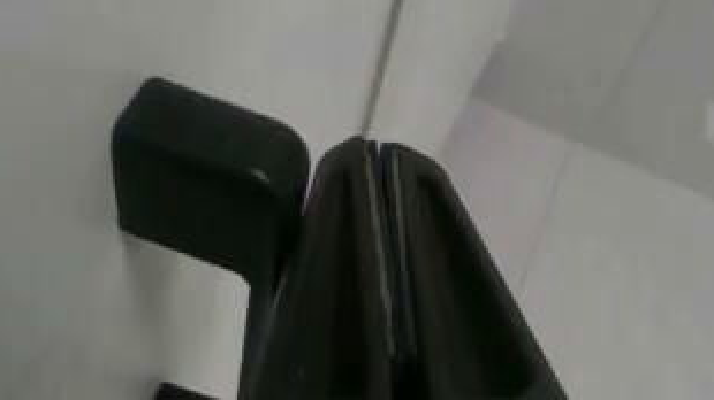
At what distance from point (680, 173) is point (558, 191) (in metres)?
0.188

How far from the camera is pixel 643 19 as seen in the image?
1.038 meters

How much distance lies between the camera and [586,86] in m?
1.138

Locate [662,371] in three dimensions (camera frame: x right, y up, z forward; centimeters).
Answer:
(38.4, -21.8, 97.6)

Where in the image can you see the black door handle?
[196, 178]

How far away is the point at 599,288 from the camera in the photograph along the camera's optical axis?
105.2cm

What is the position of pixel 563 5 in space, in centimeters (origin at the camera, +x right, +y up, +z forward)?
(28.8, 27.3, 107.4)

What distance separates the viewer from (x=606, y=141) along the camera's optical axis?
3.871 feet

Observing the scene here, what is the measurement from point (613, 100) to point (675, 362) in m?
0.385

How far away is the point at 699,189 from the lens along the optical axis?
1.183 metres

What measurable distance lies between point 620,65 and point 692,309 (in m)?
0.355

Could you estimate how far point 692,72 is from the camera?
105.7cm

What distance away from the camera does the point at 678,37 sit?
1034 mm

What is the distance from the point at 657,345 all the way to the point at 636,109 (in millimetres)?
346

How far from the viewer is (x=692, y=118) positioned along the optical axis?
110.0 cm
